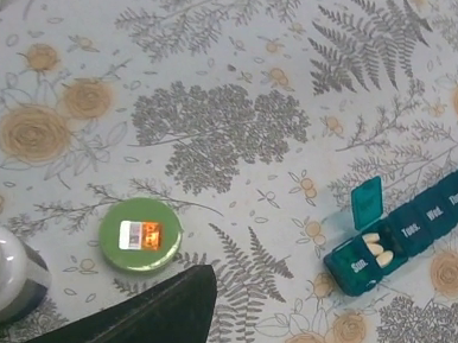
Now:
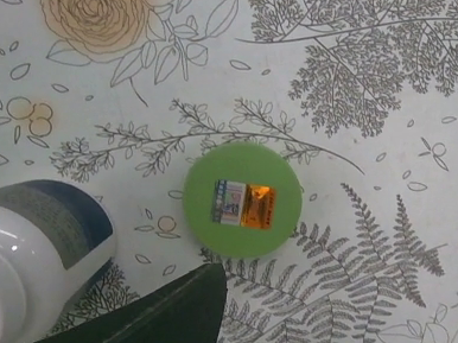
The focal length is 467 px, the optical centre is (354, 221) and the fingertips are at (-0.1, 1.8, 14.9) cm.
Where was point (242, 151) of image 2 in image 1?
[137, 203]
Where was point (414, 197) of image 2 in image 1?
[260, 227]
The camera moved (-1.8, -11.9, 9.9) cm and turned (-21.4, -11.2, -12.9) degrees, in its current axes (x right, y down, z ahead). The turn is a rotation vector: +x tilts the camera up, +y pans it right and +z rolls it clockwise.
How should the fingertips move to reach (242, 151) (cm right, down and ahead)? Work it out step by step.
Same point in image 1: (137, 203)
Lens distortion: small
Corrected for the turn = (137, 203) rotated by (21.4, 11.2, 12.9) degrees = (253, -16)
Disparity in y = -16 - 151 = -167 px
Pixels from centre = -16 - 221 = -237 px
Depth = (focal length * move down - pixels from centre * move ahead) / disparity = (467 * (-11.9) - (-237) * 9.9) / (-167) = (-5557.3 - (-2346.3)) / (-167) = -3211 / (-167) = 19.2 cm
Right of the camera = (x - centre x) * depth / focal length = (242 - 354) * 19.2 / 467 = -4.6 cm
Down from the camera = (y - centre y) * depth / focal length = (151 - 221) * 19.2 / 467 = -2.9 cm
From the fingertips = (right, down, depth) - fingertips = (-4.6, -2.9, 19.2) - (-0.1, 1.8, 14.9) = (-4.5, -4.7, 4.3) cm
Would the fingertips close on that exact spot? no
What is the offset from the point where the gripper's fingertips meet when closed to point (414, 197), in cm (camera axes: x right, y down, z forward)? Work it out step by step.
Same point in image 1: (260, 227)
Lens distortion: small
Corrected for the turn = (260, 227) rotated by (21.4, 11.2, 12.9) degrees = (371, 35)
Disparity in y = 35 - 197 = -162 px
Pixels from centre = 35 - 221 = -186 px
Depth = (focal length * move down - pixels from centre * move ahead) / disparity = (467 * (-11.9) - (-186) * 9.9) / (-162) = (-5557.3 - (-1841.4)) / (-162) = -3715.9 / (-162) = 22.9 cm
Right of the camera = (x - centre x) * depth / focal length = (414 - 354) * 22.9 / 467 = 2.9 cm
Down from the camera = (y - centre y) * depth / focal length = (197 - 221) * 22.9 / 467 = -1.2 cm
From the fingertips = (right, down, depth) - fingertips = (2.9, -1.2, 22.9) - (-0.1, 1.8, 14.9) = (3.0, -3.0, 8.0) cm
Would the fingertips close on that exact spot? no
